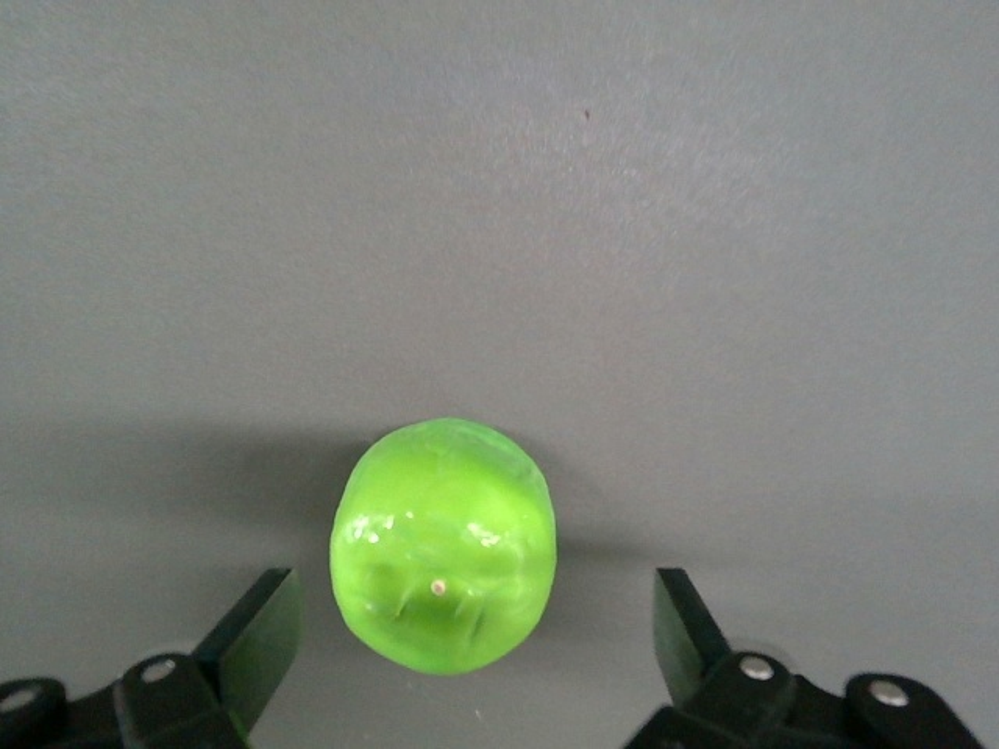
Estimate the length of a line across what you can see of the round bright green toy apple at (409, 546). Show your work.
Real size ≈ 6.4 cm
Edge pixels: (331, 546), (554, 546)
Size in pixels = 554 - 331 = 223 px
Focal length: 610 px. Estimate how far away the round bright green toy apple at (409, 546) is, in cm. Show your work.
Depth = focal length * real size / size in pixels = 610 * 6.4 / 223 = 17.5 cm
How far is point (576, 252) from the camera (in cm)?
22.7
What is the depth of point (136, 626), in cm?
23.4
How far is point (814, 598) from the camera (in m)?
0.249
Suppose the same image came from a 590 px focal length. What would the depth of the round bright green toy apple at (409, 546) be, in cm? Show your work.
Depth = focal length * real size / size in pixels = 590 * 6.4 / 223 = 16.9 cm
